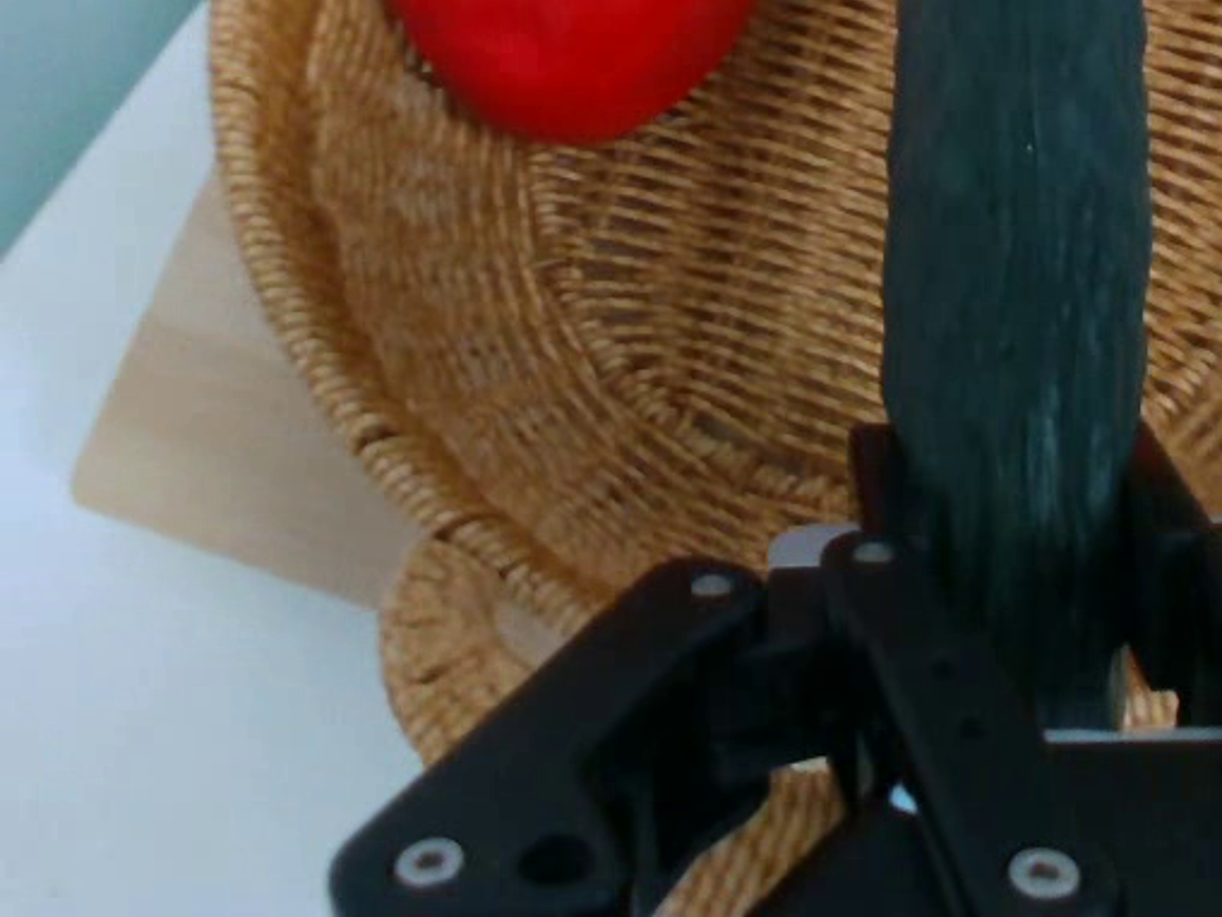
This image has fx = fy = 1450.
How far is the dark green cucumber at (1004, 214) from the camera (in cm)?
16.6
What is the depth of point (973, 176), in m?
0.165
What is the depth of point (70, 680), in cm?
31.0
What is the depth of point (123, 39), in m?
0.372
